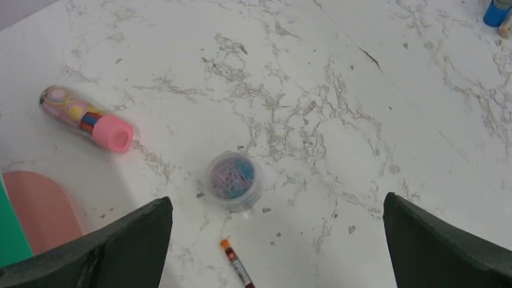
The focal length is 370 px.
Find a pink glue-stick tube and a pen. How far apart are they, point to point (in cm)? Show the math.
Pink glue-stick tube: pixel (61, 103), depth ≈ 47.4 cm
Pen: pixel (224, 243), depth ≈ 43.6 cm
Gap across the image ≈ 27.6 cm
Depth gap = 47.4 - 43.6 = 3.8 cm
Distance = √(gap across the image² + depth gap²) = √(27.6² + 3.8²) = 27.9 cm
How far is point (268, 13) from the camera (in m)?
0.558
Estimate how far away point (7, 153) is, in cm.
50.4
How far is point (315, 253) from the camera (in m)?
0.429
